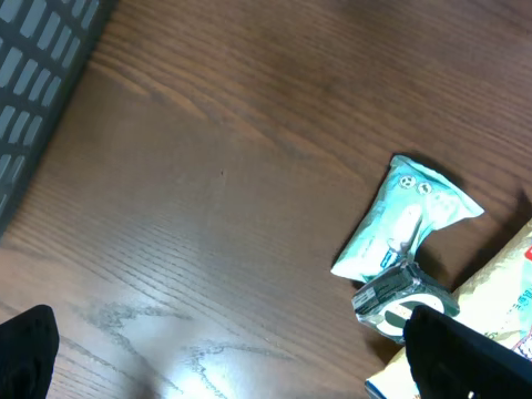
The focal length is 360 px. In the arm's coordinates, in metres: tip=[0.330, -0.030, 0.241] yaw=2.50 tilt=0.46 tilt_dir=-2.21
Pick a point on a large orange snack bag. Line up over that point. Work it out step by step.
Large orange snack bag: at (517, 298)
Where the gripper would land: (226, 237)
Offset right in the image ~ 0.237 m
Offset up in the image ~ -0.043 m
Image right, in the arm's axes = (cos(yaw), sin(yaw)) = (cos(2.50), sin(2.50)) = (-0.801, 0.598)
Image up, in the arm's axes = (-sin(yaw), cos(yaw)) = (-0.598, -0.801)
Move = offset right * image right + offset up * image up = 0.237 * (-0.801, 0.598) + (-0.043) * (-0.598, -0.801) = (-0.164, 0.176) m
Goal = tip + move = (0.330, -0.030) + (-0.164, 0.176) = (0.166, 0.146) m
Length of the move = sqrt((-0.164)**2 + 0.176**2) = 0.241 m
Lined up before moving (within 0.02 m)? 0.241 >= 0.02, so no
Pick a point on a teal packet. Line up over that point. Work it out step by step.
Teal packet: at (420, 204)
Where the gripper would land: (226, 237)
Offset right in the image ~ 0.168 m
Offset up in the image ~ 0.033 m
Image right, in the arm's axes = (cos(yaw), sin(yaw)) = (cos(2.50), sin(2.50)) = (-0.801, 0.598)
Image up, in the arm's axes = (-sin(yaw), cos(yaw)) = (-0.598, -0.801)
Move = offset right * image right + offset up * image up = 0.168 * (-0.801, 0.598) + 0.033 * (-0.598, -0.801) = (-0.154, 0.074) m
Goal = tip + move = (0.330, -0.030) + (-0.154, 0.074) = (0.176, 0.044) m
Length of the move = sqrt((-0.154)**2 + 0.074**2) = 0.171 m
Lined up before moving (within 0.02 m)? 0.171 >= 0.02, so no
